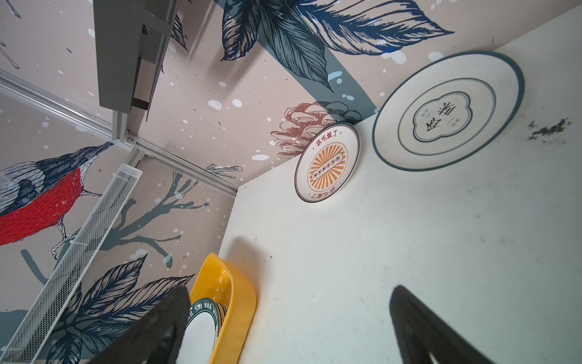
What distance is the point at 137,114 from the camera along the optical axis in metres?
0.584

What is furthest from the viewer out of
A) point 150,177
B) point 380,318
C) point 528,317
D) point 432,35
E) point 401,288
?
point 150,177

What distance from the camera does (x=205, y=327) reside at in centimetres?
46.9

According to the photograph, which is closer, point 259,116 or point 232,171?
point 259,116

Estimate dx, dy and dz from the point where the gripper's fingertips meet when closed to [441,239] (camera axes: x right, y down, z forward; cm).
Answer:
(17.8, 1.6, 14.4)

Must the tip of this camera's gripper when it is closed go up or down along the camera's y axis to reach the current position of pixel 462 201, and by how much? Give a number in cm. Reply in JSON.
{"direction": "up", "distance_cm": 2.6}

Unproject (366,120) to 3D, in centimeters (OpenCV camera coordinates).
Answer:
(15.7, -11.2, 41.6)

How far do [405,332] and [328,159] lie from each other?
0.380 metres

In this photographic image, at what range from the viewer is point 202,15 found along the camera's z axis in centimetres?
34.1

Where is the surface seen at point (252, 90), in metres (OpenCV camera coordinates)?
(-0.083, -0.182, 0.449)

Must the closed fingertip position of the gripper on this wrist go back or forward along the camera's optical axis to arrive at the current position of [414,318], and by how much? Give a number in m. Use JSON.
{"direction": "back", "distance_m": 0.018}

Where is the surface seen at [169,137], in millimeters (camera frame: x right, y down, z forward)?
(-389, -126, 659)

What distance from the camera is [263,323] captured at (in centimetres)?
40.5

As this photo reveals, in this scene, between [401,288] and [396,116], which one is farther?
[396,116]

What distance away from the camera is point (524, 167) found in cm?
20.9

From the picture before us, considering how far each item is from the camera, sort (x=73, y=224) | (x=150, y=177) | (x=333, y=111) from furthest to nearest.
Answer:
(x=150, y=177) > (x=73, y=224) > (x=333, y=111)

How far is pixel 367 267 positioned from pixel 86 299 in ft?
2.364

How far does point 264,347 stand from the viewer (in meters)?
0.379

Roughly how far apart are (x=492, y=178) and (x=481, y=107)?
0.091 m

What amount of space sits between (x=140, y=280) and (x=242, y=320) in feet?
1.371

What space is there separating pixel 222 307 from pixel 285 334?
19.2cm

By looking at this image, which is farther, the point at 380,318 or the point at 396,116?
the point at 396,116

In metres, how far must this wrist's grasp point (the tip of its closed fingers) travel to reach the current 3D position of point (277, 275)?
0.363

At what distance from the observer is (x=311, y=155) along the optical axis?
0.500 metres

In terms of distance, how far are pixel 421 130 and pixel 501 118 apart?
0.287 feet

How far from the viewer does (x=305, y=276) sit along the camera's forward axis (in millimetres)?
370

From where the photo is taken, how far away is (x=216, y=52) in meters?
0.390
